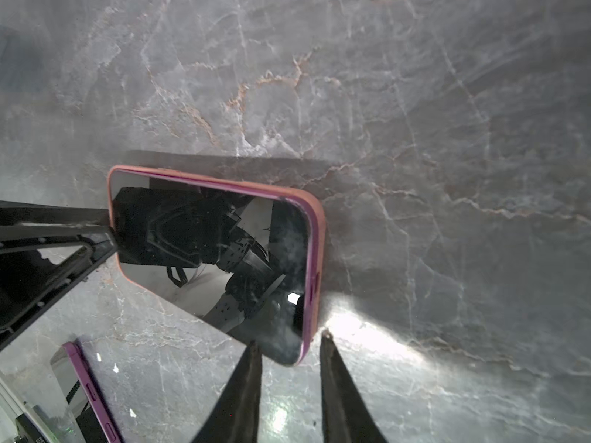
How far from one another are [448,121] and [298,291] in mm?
80

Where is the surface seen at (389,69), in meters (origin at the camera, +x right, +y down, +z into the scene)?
(0.033, -0.051, 0.088)

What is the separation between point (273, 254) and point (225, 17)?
0.347ft

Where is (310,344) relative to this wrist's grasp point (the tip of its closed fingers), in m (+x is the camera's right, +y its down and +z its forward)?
(0.011, 0.010, 0.029)

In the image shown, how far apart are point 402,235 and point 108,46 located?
20.5 cm

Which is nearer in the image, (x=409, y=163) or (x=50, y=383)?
(x=409, y=163)

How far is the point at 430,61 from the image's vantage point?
83 mm

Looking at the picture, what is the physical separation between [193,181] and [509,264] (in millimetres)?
131

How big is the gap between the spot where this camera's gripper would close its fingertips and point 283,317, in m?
0.019

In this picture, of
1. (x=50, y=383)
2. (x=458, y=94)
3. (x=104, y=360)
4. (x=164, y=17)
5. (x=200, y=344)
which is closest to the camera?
(x=458, y=94)

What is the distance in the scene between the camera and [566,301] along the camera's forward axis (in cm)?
7.9

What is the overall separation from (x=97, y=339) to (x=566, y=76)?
34.7 cm

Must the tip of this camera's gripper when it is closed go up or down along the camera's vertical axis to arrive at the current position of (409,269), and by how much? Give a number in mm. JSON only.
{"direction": "up", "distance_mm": 30}

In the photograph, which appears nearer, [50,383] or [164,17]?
[164,17]

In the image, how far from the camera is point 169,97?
0.139 metres

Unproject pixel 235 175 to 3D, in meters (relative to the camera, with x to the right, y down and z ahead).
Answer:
(-0.031, -0.023, 0.128)

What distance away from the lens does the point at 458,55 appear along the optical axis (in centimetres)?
7.9

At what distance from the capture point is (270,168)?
11.8 centimetres

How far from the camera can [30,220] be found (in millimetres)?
153

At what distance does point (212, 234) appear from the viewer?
124mm

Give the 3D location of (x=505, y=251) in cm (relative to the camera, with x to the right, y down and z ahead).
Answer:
(6.8, 0.9, 8.4)

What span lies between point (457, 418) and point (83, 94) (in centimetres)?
28.2

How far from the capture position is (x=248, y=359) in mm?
82

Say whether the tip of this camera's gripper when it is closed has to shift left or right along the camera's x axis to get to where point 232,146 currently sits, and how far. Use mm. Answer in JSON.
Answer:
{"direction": "left", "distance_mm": 28}

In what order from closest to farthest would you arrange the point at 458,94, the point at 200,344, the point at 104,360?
the point at 458,94 < the point at 200,344 < the point at 104,360

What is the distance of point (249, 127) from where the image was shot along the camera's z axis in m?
0.119

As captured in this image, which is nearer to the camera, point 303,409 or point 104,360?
point 303,409
